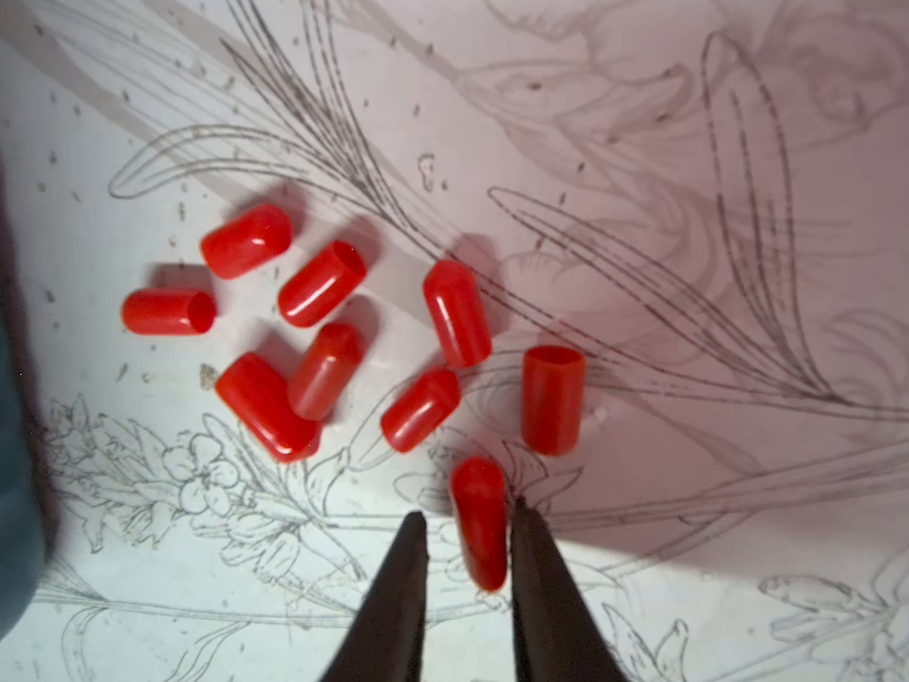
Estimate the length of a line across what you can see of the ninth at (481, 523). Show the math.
Physical size ≈ 2.8 cm
Endpoints: (474, 456), (490, 593)
Size in the image = √((490 − 474)² + (593 − 456)²) = 138 px
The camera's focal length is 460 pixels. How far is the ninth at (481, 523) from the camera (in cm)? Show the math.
Depth = focal length × physical size / size in the image = 460 × 2.8 / 138 = 9.3 cm
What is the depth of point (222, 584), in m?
0.123
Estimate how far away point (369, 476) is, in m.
0.105
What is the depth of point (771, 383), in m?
0.084
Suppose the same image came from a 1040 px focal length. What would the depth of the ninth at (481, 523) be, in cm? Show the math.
Depth = focal length × physical size / size in the image = 1040 × 2.8 / 138 = 21.1 cm
